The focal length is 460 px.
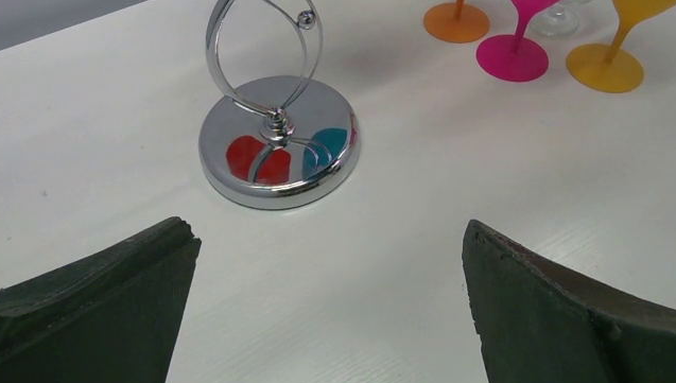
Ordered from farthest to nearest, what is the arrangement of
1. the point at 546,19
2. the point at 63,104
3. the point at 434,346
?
the point at 546,19
the point at 63,104
the point at 434,346

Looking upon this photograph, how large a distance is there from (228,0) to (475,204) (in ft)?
0.809

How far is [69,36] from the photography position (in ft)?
1.737

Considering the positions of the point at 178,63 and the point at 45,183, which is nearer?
the point at 45,183

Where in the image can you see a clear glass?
[564, 15]

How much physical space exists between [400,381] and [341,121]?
0.223 metres

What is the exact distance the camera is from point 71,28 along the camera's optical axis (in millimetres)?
538

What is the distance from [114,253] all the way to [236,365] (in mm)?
234

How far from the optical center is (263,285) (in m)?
0.350

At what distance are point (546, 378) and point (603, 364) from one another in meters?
0.022

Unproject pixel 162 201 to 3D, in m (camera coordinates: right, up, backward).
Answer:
(-0.150, -0.008, -0.396)

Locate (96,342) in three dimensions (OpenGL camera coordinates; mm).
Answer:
(-48, -30, -92)

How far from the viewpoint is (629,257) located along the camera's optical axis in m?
0.352

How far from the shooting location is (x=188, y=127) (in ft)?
1.454

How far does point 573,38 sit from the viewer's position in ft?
1.626

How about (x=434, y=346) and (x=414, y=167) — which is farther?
(x=414, y=167)

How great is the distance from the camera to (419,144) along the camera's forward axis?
1.379 ft

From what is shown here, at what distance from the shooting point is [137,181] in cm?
40.9
